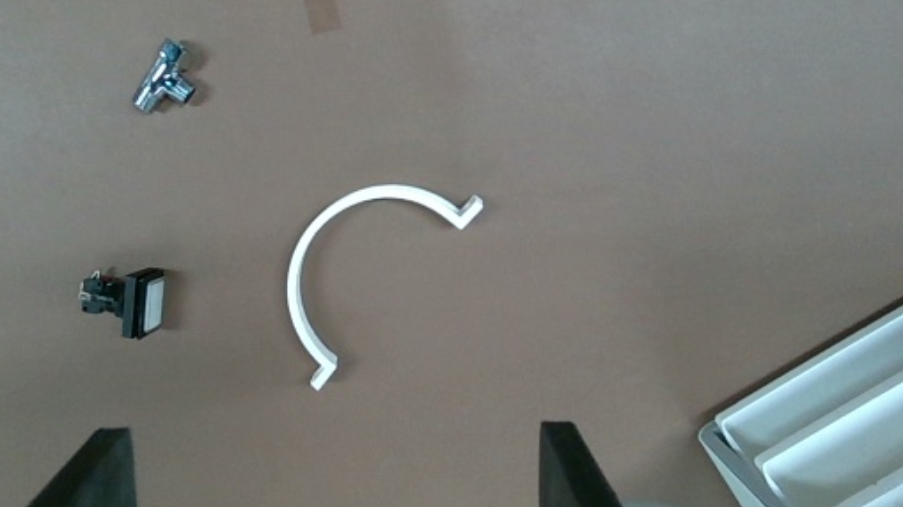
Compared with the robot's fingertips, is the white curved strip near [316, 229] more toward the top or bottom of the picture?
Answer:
top
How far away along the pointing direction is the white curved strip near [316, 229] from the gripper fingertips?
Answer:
0.375 m
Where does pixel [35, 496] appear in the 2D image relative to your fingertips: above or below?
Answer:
below
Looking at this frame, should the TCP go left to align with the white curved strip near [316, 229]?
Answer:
yep
